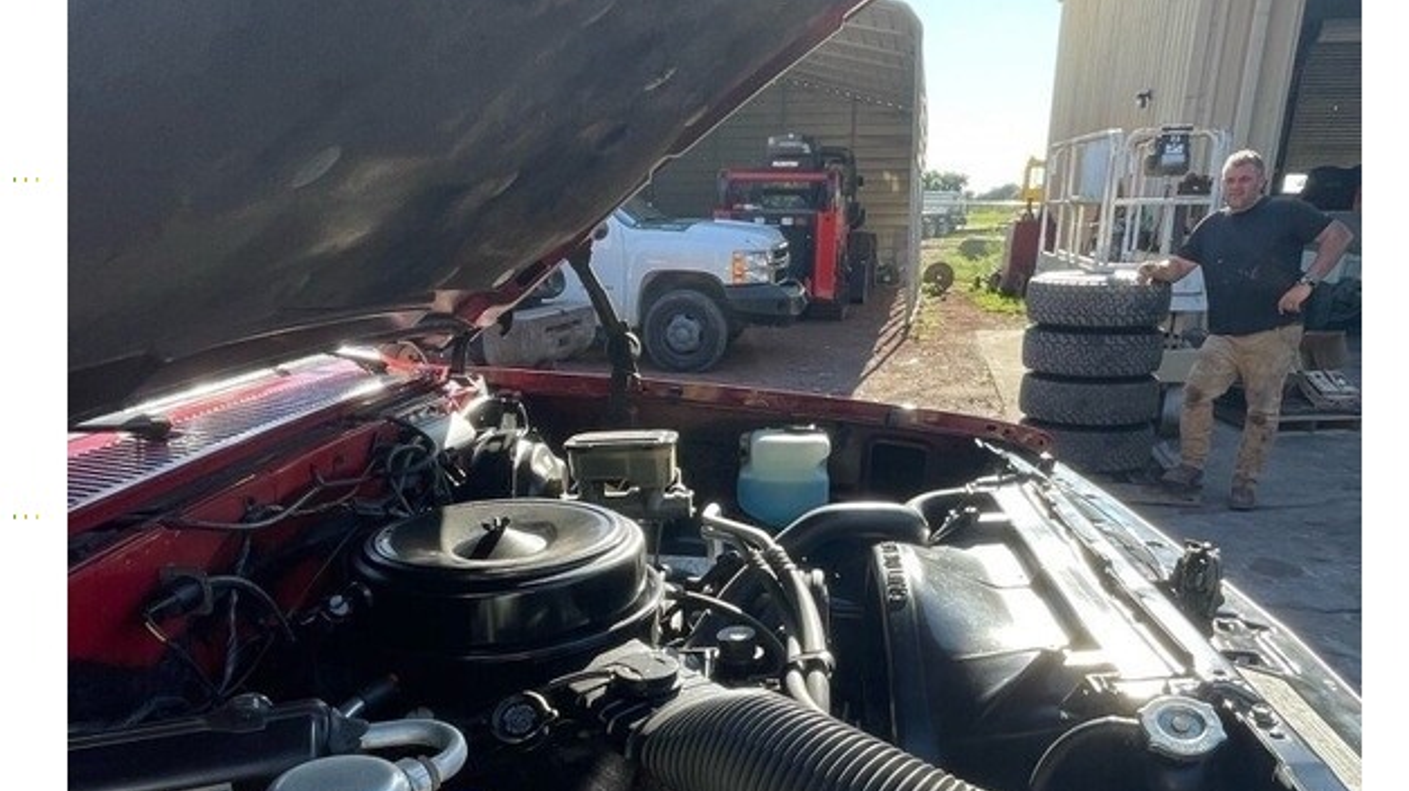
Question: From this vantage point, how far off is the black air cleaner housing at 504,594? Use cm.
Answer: about 182.8 cm

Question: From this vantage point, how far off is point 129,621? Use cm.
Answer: about 176.0 cm

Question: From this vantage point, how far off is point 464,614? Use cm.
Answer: about 182.1 cm

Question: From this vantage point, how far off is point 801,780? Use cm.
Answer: about 147.7 cm

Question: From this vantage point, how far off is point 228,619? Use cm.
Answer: about 184.5 cm

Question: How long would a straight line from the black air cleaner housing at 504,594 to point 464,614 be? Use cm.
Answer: about 5.9 cm

